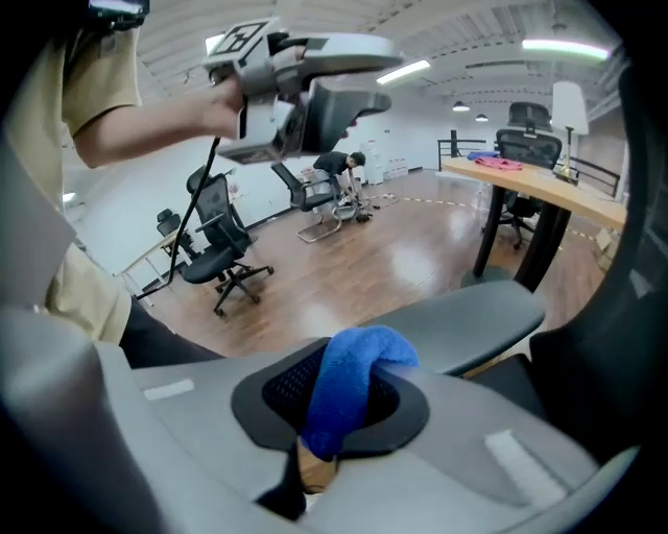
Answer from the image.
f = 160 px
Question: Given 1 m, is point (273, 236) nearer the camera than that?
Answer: No

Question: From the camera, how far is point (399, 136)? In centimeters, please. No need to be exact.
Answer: Approx. 360 cm

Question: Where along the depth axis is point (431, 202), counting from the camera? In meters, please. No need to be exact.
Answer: Approx. 2.03 m

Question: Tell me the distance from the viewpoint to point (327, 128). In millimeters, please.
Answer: Approx. 150 mm

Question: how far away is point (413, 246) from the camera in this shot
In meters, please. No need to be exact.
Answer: Approx. 1.31 m

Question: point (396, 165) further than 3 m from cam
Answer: Yes

